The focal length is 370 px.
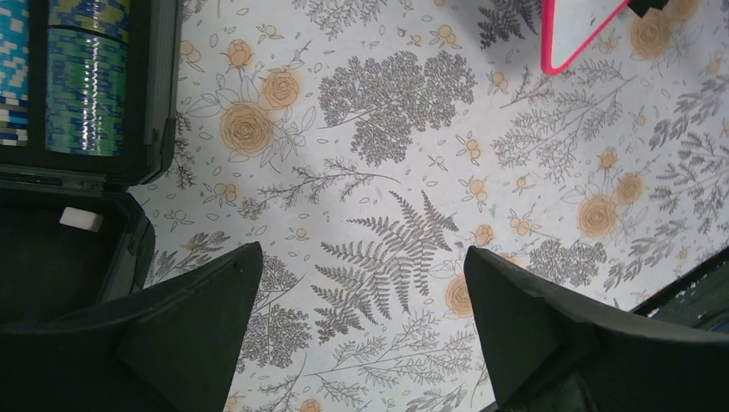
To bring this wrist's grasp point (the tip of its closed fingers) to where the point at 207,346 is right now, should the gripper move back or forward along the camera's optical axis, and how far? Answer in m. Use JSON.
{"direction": "back", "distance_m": 0.047}

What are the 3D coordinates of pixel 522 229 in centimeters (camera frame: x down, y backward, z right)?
(1.8, -33.8, 14.3)

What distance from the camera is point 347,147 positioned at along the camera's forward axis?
301mm

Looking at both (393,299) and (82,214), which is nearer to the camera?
(82,214)

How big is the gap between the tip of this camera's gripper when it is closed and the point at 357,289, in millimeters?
177

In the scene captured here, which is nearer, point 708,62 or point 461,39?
point 461,39

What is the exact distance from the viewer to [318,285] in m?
0.31

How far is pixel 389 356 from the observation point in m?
0.33

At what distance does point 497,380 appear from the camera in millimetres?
115

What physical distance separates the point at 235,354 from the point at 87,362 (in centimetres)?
7.2

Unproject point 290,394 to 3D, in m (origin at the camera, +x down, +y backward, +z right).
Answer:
(0.162, -0.322, -0.066)

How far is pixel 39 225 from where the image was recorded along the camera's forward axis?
0.732ft

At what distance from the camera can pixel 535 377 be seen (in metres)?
0.09

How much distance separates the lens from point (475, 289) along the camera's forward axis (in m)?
0.14

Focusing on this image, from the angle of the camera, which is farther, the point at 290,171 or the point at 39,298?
the point at 290,171

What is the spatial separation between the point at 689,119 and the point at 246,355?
1.525 feet

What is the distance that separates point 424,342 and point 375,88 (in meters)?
0.23

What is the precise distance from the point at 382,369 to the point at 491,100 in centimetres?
25.6

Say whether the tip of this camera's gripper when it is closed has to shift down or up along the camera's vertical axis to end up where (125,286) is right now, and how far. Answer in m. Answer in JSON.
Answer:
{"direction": "down", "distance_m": 0.027}

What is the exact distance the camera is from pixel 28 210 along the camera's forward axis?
0.731ft

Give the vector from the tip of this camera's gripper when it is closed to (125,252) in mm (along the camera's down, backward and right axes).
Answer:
(6, -62, -137)

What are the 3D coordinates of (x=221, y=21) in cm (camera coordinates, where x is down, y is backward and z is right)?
(-14.1, -27.4, -10.8)

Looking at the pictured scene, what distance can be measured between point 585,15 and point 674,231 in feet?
0.80

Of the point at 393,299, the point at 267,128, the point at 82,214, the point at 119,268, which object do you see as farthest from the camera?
the point at 393,299

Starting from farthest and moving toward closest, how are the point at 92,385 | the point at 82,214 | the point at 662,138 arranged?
the point at 662,138, the point at 82,214, the point at 92,385

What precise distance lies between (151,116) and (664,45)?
0.43 m

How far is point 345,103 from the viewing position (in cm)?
29.6
